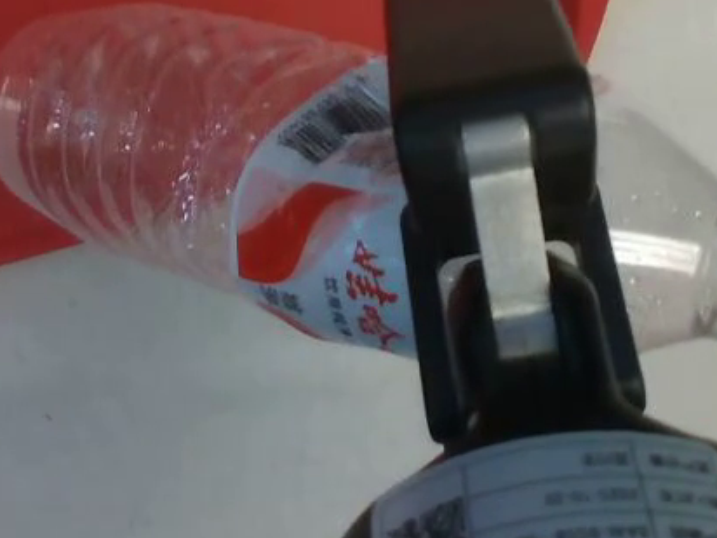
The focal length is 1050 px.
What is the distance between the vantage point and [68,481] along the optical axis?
553mm

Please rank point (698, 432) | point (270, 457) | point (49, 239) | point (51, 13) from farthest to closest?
point (698, 432) → point (270, 457) → point (49, 239) → point (51, 13)

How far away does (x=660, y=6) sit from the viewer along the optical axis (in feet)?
1.593

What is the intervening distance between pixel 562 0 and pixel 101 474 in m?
0.329

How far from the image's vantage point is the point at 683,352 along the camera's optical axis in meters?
0.594

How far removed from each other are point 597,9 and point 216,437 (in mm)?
285

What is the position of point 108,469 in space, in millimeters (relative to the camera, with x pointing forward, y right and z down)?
(554, -131, 105)

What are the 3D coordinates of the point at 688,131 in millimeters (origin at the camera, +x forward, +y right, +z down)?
(522, 161, -67)

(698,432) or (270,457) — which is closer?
(270,457)

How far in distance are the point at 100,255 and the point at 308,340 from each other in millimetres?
114

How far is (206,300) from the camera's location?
51.5 cm

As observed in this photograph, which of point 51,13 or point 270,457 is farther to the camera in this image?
point 270,457

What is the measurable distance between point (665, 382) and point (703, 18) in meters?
0.210

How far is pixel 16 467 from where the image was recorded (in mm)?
542

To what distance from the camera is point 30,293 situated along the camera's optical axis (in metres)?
0.495

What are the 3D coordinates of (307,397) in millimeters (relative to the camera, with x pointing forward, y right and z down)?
(557, -27, 68)

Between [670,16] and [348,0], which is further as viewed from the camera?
[670,16]

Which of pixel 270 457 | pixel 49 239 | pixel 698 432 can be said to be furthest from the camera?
pixel 698 432

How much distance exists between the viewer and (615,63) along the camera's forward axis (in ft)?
1.628

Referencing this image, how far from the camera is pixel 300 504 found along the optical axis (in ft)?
1.947

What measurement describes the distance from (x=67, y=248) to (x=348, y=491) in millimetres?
216

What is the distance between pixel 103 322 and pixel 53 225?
0.191 feet

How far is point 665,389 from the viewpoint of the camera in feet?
1.983
